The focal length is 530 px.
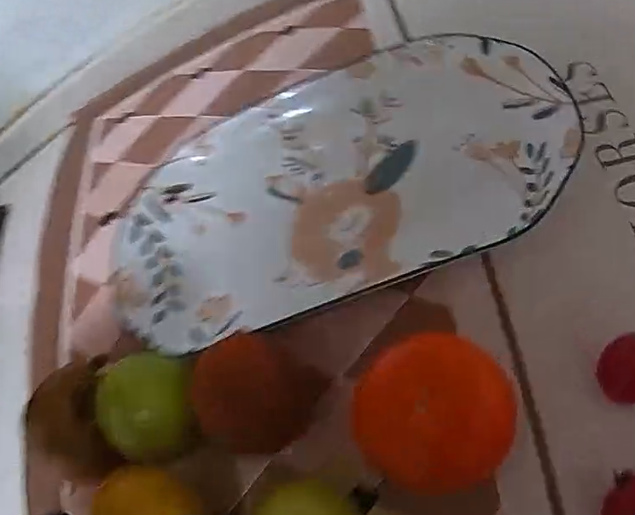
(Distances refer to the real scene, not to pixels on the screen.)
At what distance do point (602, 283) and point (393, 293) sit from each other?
0.10 metres

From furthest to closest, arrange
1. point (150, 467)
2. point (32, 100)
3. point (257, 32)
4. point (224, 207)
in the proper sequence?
point (32, 100) → point (257, 32) → point (224, 207) → point (150, 467)

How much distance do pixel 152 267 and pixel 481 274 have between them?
0.648 ft

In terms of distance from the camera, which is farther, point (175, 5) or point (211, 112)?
point (175, 5)

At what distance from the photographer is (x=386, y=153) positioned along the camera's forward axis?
0.29 meters

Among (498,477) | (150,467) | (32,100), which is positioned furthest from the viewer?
(32,100)

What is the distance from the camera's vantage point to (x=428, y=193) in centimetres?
26.7

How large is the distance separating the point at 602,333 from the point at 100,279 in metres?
0.33

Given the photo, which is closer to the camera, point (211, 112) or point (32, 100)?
point (211, 112)

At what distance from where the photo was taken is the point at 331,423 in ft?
0.79

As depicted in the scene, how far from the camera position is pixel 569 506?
17.8 centimetres

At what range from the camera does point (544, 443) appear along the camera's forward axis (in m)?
0.20

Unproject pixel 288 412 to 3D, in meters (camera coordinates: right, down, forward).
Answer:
(-0.013, 0.065, 0.217)

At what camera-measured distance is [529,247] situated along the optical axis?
0.24m

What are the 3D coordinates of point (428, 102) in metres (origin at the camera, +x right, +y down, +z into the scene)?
(0.061, -0.093, 0.298)

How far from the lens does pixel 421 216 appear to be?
26.2 centimetres

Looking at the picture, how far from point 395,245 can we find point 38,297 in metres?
0.31

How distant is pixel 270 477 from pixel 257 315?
0.08 metres

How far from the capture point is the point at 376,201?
27.9cm

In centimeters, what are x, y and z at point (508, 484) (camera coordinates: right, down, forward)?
(7.8, 9.3, 19.3)

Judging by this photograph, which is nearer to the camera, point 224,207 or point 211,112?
point 224,207

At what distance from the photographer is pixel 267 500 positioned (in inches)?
7.63

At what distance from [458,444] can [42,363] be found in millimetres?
323
